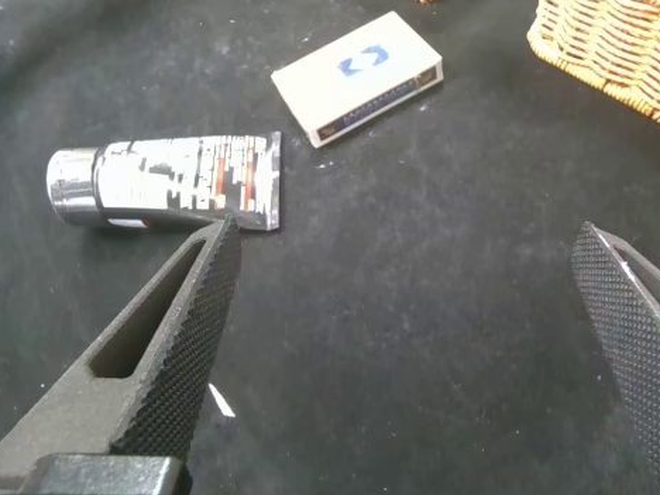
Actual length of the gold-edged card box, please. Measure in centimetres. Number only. 9.6
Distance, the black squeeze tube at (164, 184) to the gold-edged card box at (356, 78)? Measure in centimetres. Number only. 13.3
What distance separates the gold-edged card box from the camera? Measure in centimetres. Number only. 28.9
